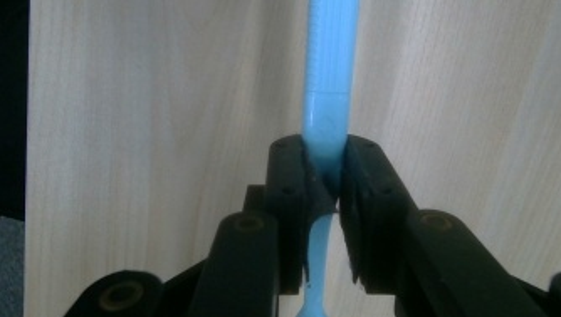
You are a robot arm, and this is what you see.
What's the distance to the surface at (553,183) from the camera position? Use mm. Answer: 149 mm
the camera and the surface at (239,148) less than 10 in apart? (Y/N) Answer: Y
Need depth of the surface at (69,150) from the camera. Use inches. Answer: 6.0 in
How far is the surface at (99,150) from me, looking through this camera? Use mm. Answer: 152 mm
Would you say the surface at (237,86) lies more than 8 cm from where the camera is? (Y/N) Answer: Y
